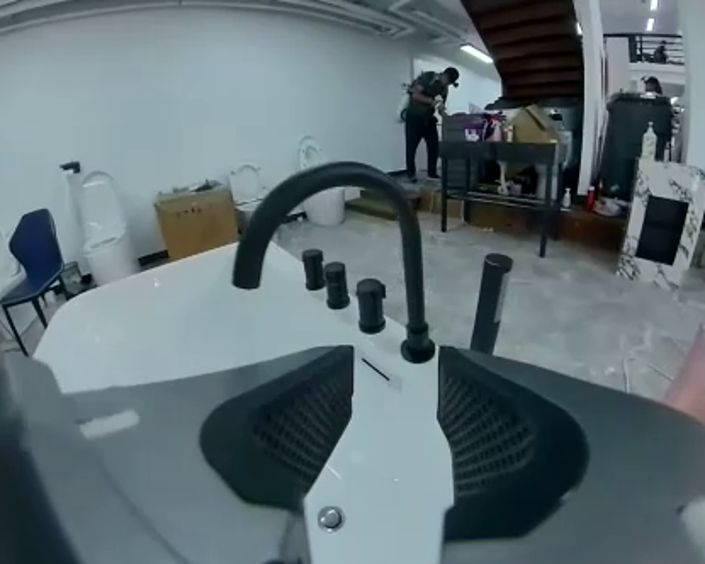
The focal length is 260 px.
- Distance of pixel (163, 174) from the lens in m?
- 2.17 meters.
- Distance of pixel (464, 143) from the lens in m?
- 1.75 meters.
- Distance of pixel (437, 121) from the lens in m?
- 2.82 meters.
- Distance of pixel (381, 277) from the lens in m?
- 1.79 meters.
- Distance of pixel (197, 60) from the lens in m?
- 1.83 meters.
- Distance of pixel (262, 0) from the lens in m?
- 1.68 meters.
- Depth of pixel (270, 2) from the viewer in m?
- 1.73 meters.
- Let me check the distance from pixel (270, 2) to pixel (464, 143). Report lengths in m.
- 2.60 meters.
